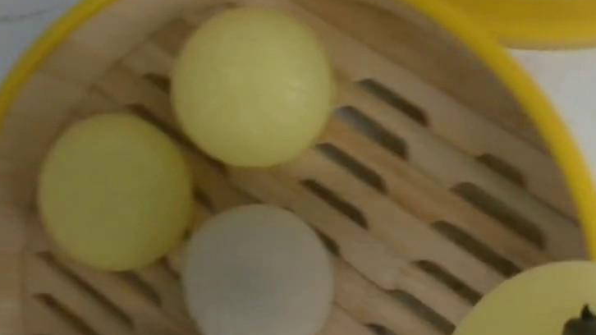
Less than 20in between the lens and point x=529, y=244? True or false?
true
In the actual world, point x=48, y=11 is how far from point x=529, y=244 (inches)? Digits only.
9.4
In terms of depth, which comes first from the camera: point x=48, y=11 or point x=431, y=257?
point x=431, y=257
